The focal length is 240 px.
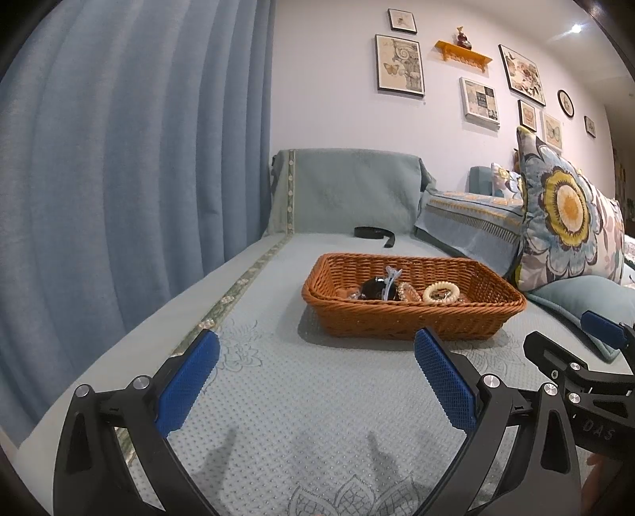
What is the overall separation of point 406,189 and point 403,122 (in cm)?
46.6

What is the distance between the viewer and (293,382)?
21.5 centimetres

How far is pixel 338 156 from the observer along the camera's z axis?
1.18 m

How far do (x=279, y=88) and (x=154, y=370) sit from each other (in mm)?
1548

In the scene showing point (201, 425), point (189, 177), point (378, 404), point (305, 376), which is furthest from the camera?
point (189, 177)

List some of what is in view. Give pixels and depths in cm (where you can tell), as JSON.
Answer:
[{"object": "pale blue clip", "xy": [391, 280], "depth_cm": 30.4}, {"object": "cream spiral hair ring", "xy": [441, 293]}, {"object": "brown wicker basket", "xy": [413, 318], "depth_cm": 25.0}, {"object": "black strap", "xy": [375, 234]}]

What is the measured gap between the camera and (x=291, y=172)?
120.2cm

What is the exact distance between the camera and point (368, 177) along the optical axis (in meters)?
1.17

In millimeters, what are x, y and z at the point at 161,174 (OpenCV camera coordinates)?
(-394, -225, 498)

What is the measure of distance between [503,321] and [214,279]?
0.56 meters

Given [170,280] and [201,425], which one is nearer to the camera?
[201,425]

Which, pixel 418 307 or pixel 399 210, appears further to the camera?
pixel 399 210

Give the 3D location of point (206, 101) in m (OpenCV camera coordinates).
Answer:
(-0.348, -0.508, 0.588)

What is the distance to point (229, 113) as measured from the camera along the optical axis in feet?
2.38

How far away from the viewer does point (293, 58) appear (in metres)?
1.13

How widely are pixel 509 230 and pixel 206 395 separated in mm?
720

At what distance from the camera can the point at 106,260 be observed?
31.8cm

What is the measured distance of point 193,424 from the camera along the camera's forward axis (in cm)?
15.2
